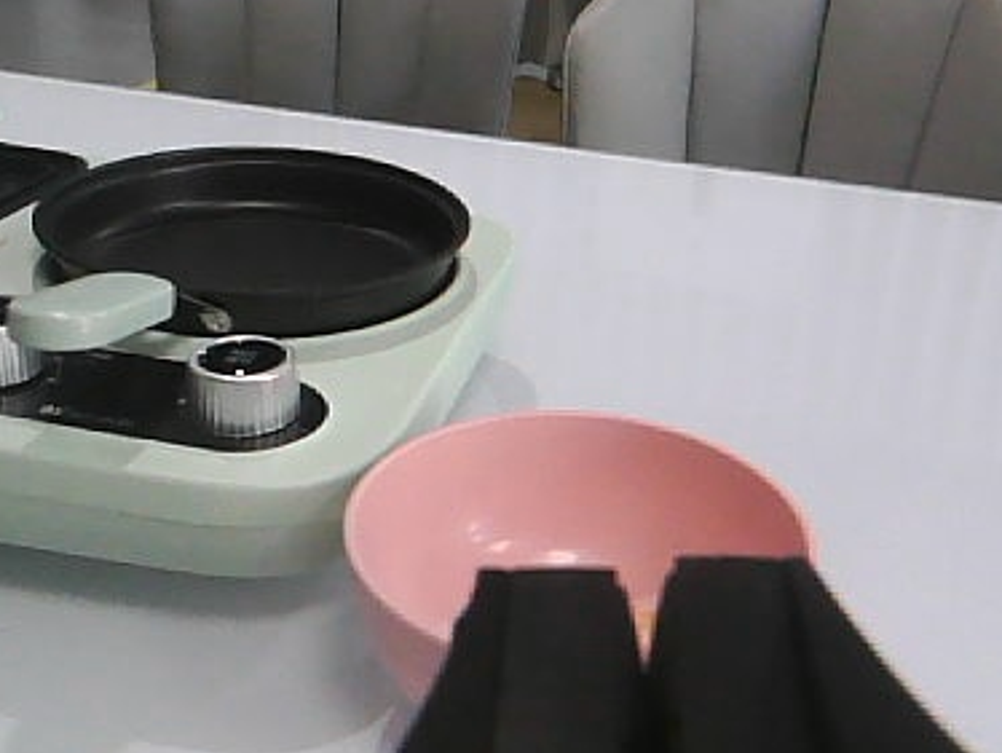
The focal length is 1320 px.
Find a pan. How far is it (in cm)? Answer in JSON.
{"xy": [274, 239], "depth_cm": 55.6}
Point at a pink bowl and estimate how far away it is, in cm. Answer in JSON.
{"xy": [534, 489], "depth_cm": 42.1}
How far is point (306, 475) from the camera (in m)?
0.384
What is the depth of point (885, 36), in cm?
129.6
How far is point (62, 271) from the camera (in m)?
0.492
